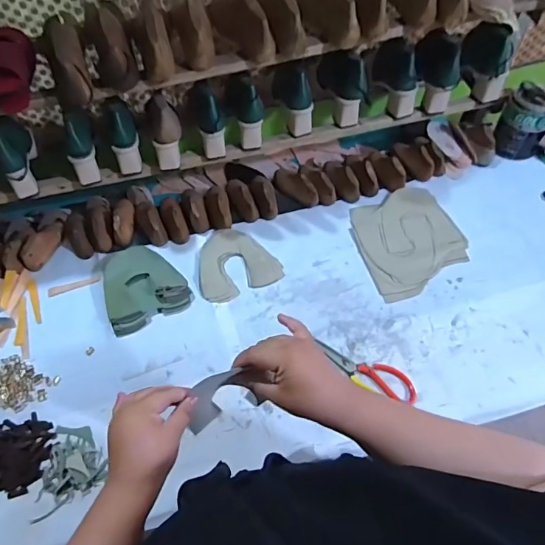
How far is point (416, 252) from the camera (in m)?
0.925
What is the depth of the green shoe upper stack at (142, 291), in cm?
90.8
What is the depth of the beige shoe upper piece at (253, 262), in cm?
93.8
